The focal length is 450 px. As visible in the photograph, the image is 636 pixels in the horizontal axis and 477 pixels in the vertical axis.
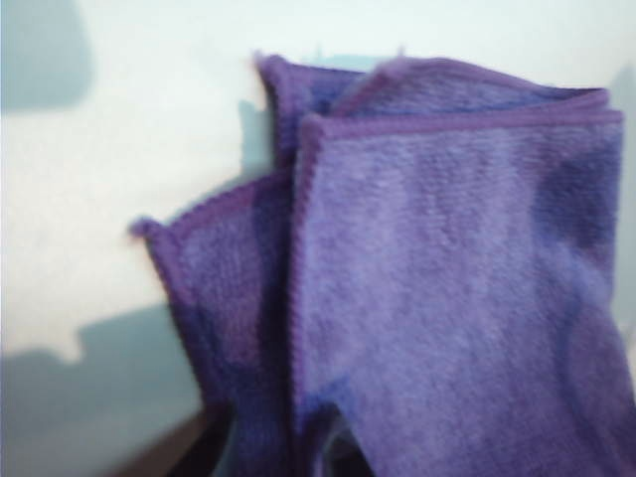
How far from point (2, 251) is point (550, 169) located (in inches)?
6.25

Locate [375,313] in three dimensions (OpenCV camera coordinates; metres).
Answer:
(0.013, 0.020, 0.124)

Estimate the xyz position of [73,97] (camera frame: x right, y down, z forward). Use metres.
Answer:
(-0.048, -0.027, 0.086)

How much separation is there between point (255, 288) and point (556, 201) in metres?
0.118

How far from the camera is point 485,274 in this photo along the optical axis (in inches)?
5.90

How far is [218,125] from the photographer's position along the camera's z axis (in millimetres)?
103

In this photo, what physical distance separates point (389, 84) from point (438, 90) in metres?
0.019

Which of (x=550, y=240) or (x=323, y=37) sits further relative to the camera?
(x=550, y=240)

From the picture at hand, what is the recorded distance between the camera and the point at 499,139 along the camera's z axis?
0.141m

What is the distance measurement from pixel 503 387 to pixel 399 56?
11.4cm

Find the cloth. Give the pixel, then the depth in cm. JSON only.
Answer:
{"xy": [437, 279], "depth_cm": 13.8}

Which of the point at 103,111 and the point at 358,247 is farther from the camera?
the point at 358,247

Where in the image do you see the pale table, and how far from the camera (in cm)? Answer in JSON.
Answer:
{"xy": [120, 130], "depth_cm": 9.1}

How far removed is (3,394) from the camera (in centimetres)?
8.6

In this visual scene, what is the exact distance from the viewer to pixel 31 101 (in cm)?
8.2

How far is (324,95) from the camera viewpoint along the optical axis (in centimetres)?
11.4

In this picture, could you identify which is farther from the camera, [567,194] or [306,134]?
[567,194]

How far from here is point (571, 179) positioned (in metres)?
0.164

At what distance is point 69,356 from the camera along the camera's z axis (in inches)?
3.62
